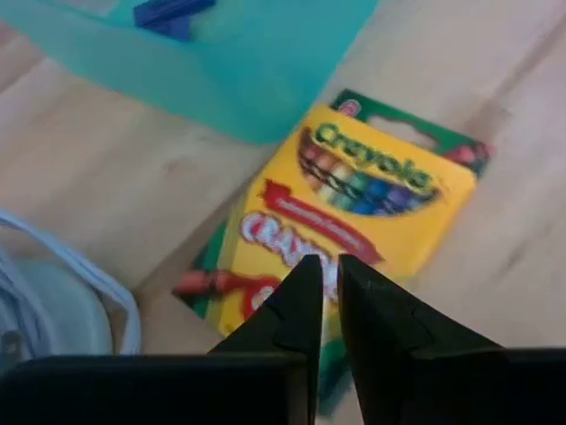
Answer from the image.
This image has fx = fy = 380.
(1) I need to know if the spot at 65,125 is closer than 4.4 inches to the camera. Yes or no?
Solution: No.
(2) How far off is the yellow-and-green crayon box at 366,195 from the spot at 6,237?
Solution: Approximately 6.6 inches.
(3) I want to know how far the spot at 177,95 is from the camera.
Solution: Approximately 6.5 inches.
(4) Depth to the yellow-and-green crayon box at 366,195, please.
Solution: Approximately 5.5 inches.
